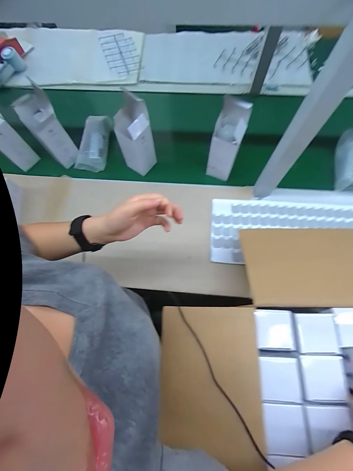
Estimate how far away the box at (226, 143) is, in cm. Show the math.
Opposite edges: (240, 99), (214, 178)
Physical span ≈ 22.8 cm
Span in pixels = √((240 − 214)² + (178 − 99)²) = 83 px
Focal length ≈ 210 px
Depth = focal length × physical span ÷ span in pixels = 210 × 22.8 ÷ 83 = 57.7 cm
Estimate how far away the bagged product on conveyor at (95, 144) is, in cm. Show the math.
Opposite edges: (102, 115), (88, 171)
Physical span ≈ 19.5 cm
Span in pixels = √((102 − 88)² + (171 − 115)²) = 58 px
Depth = focal length × physical span ÷ span in pixels = 210 × 19.5 ÷ 58 = 70.6 cm
